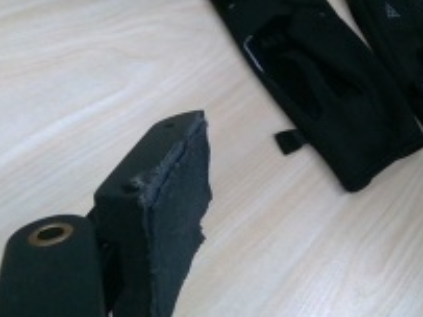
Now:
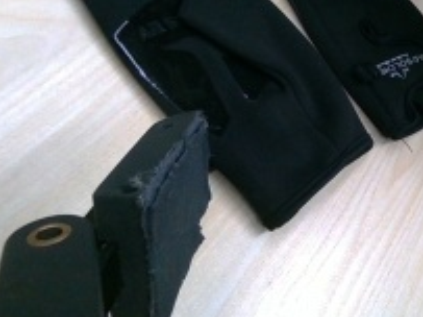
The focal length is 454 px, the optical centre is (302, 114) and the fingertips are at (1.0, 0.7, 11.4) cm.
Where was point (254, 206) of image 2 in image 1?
[337, 174]
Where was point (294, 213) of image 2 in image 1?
[368, 182]
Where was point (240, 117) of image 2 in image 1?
[330, 110]
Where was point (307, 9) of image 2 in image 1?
[376, 36]
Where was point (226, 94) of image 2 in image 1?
[319, 92]
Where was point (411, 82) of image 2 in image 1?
out of view
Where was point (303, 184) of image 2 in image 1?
[375, 160]
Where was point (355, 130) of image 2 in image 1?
[413, 128]
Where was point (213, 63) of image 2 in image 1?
[310, 69]
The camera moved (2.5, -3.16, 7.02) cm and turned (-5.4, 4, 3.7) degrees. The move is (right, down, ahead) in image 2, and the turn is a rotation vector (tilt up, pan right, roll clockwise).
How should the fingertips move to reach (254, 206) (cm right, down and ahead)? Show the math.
Same point in image 1: (337, 174)
Lens distortion: small
Corrected for the turn = (337, 174) rotated by (5.4, -4, -3.7) degrees = (307, 129)
Shift in y = 129 - 206 = -77 px
Pixels from centre = 129 - 114 = 15 px
Depth = (focal length * move down - pixels from centre * move ahead) / shift = (454 * (-3.16) - 15 * 7.02) / (-77) = (-1434.64 - 105.3) / (-77) = -1539.94 / (-77) = 20.0 cm
Right of the camera = (x - centre x) * depth / focal length = (254 - 302) * 20.0 / 454 = -2.1 cm
Down from the camera = (y - centre y) * depth / focal length = (206 - 114) * 20.0 / 454 = 4.1 cm
From the fingertips = (right, down, depth) - fingertips = (-2.1, 4.1, 20.0) - (1.0, 0.7, 11.4) = (-3.1, 3.4, 8.6) cm
Between the fingers? no
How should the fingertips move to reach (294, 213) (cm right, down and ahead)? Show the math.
Same point in image 1: (368, 182)
Lens distortion: small
Corrected for the turn = (368, 182) rotated by (5.4, -4, -3.7) degrees = (338, 135)
Shift in y = 135 - 213 = -78 px
Pixels from centre = 135 - 114 = 21 px
Depth = (focal length * move down - pixels from centre * move ahead) / shift = (454 * (-3.16) - 21 * 7.02) / (-78) = (-1434.64 - 147.42) / (-78) = -1582.06 / (-78) = 20.3 cm
Right of the camera = (x - centre x) * depth / focal length = (294 - 302) * 20.3 / 454 = -0.4 cm
Down from the camera = (y - centre y) * depth / focal length = (213 - 114) * 20.3 / 454 = 4.4 cm
From the fingertips = (right, down, depth) - fingertips = (-0.4, 4.4, 20.3) - (1.0, 0.7, 11.4) = (-1.4, 3.7, 8.9) cm
Between the fingers? no
